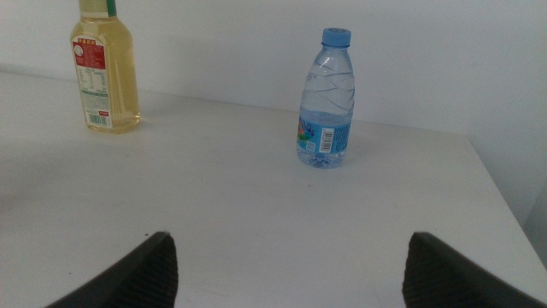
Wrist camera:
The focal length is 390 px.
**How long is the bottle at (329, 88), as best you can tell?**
167 mm

